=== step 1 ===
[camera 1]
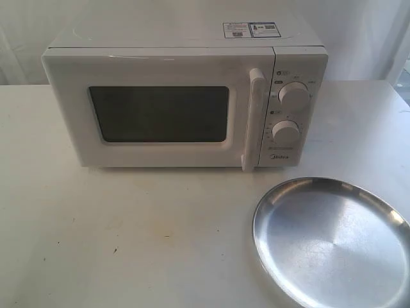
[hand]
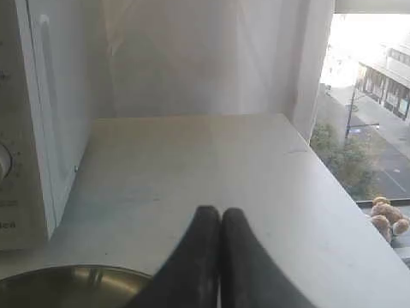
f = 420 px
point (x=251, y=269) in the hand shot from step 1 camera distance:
85mm
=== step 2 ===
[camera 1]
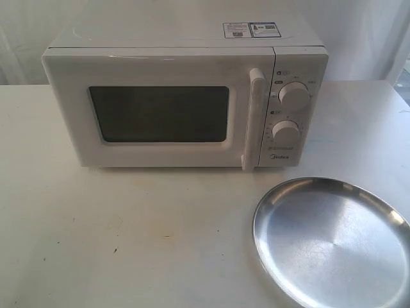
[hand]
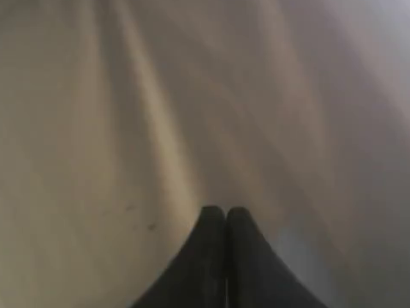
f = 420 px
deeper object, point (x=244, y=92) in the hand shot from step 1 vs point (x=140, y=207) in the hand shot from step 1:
Point (x=244, y=92) in the hand shot from step 1
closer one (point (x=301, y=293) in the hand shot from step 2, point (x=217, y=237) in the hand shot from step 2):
Point (x=301, y=293) in the hand shot from step 2
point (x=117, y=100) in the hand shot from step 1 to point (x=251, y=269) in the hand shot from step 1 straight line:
722mm
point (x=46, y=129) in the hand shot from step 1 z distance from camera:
396mm
